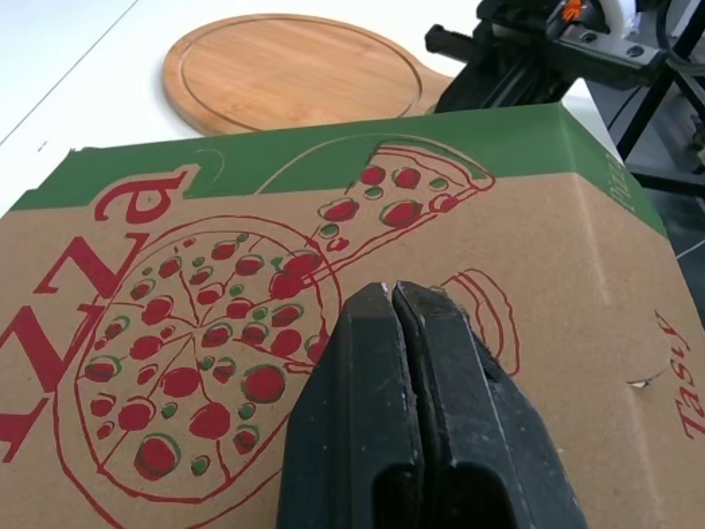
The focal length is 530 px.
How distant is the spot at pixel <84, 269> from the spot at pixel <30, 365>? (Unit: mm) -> 35 mm
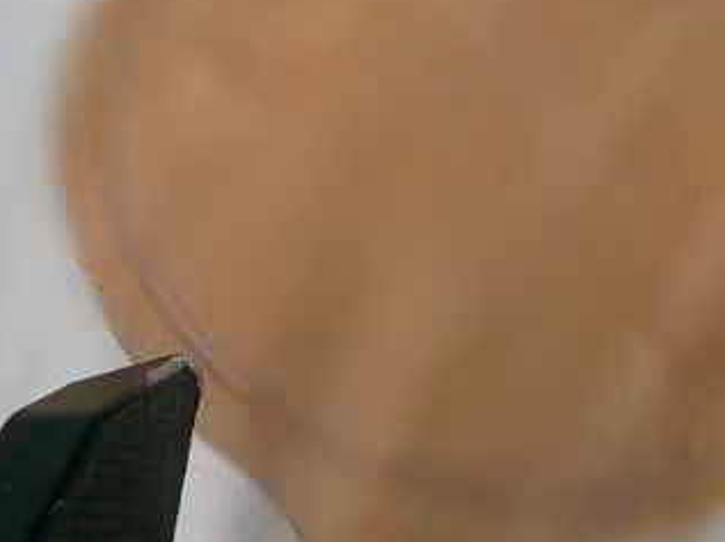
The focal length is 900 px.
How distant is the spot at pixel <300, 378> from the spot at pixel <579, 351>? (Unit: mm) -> 62 mm
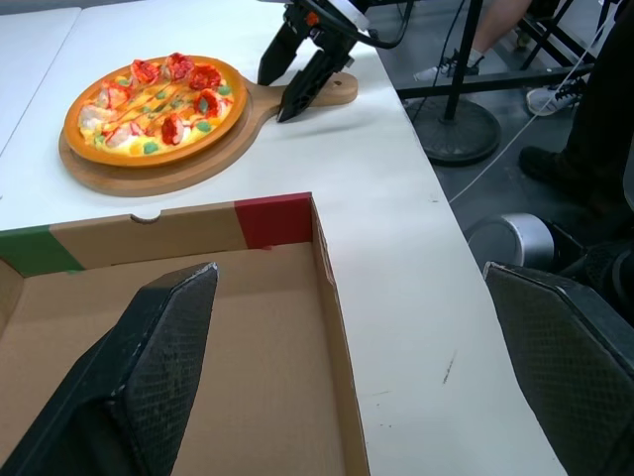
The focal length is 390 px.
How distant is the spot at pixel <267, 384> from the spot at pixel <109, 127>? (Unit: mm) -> 263 mm
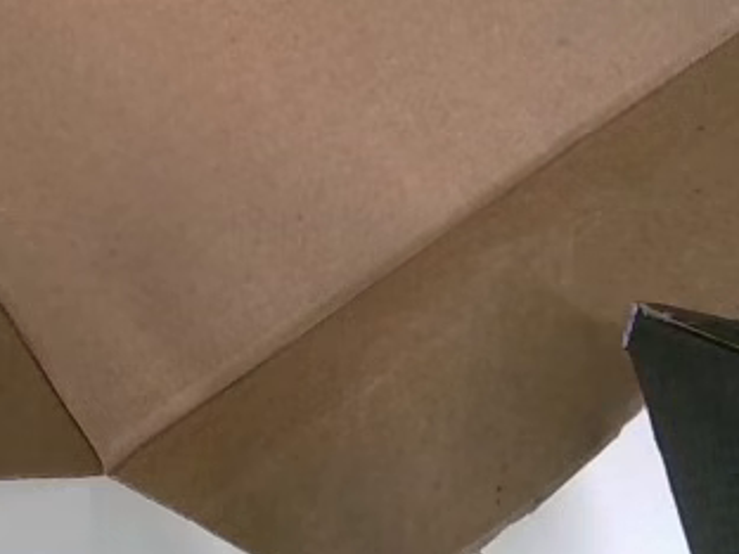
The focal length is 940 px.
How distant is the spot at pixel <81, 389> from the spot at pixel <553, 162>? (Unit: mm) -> 66 mm
